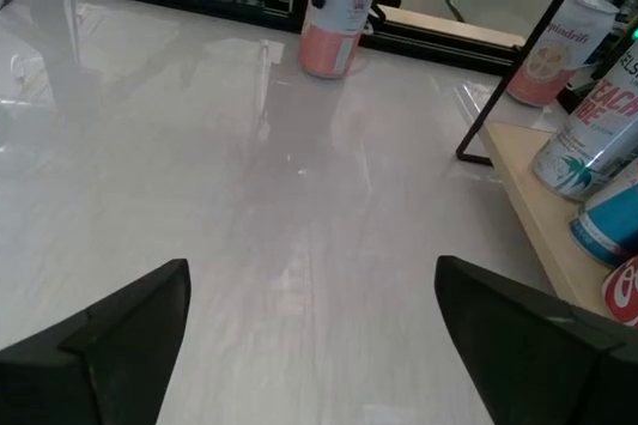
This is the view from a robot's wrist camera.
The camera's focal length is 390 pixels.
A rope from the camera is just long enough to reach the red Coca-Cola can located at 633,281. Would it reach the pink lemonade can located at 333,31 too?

no

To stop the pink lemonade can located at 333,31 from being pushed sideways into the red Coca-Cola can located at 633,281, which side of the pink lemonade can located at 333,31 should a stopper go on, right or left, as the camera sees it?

right

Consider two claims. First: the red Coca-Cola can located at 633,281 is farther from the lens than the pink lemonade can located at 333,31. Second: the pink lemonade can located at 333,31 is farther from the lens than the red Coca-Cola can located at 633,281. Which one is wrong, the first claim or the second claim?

the first claim

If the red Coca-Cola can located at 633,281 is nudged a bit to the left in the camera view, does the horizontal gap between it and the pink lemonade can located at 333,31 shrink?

yes

